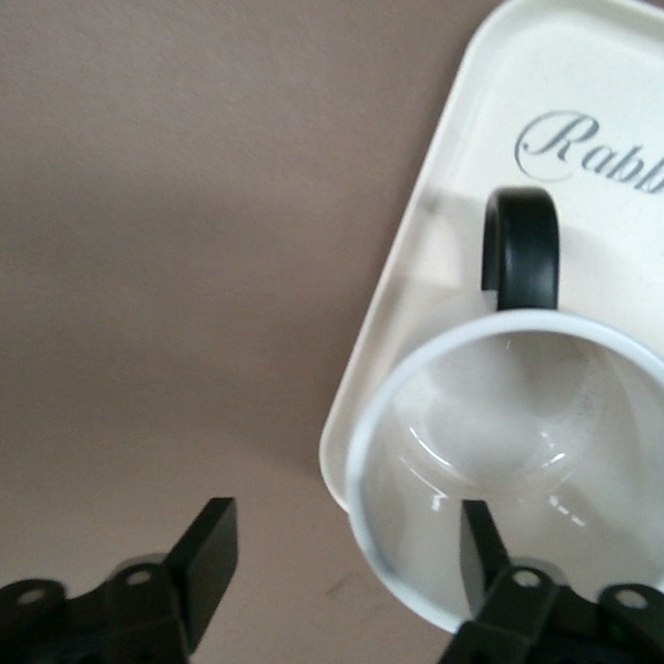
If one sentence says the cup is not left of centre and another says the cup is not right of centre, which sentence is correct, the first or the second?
the first

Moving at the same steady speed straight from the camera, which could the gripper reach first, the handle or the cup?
the handle

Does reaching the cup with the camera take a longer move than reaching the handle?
yes

